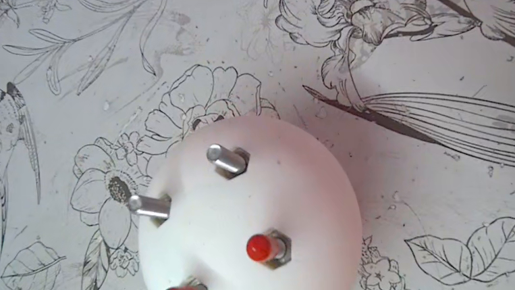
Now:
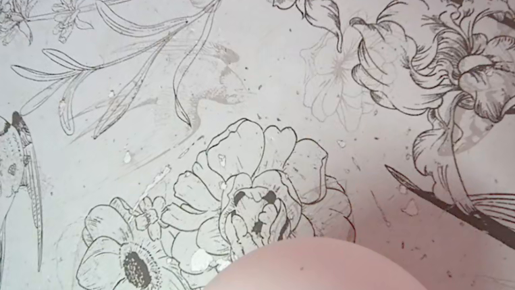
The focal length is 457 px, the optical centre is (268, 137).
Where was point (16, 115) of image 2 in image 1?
[10, 85]
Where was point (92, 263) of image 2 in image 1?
[83, 190]
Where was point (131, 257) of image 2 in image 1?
[114, 181]
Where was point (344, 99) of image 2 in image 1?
[271, 41]
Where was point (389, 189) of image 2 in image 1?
[306, 102]
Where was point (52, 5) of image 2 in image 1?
out of view
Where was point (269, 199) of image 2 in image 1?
[219, 121]
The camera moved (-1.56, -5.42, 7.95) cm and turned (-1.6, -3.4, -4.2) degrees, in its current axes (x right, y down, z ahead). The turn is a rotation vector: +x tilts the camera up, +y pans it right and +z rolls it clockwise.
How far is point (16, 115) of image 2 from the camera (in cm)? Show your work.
In image 1: (10, 85)
Lens distortion: small
Without the rotation = (10, 85) rotated by (1.6, 3.4, 4.2) degrees = (48, 57)
Shift in y = 57 - 115 = -58 px
Pixels from centre = 57 - 137 = -80 px
Depth = (focal length × move down - pixels from centre × move ahead) / shift = (457 × (-5.42) - (-80) × 7.95) / (-58) = (-2476.94 - (-636)) / (-58) = -1840.94 / (-58) = 31.7 cm
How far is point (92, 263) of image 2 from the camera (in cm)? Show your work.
In image 1: (83, 190)
Lens distortion: small, but non-square pixels can throw off triangulation
Estimated depth ≈ 28.3 cm
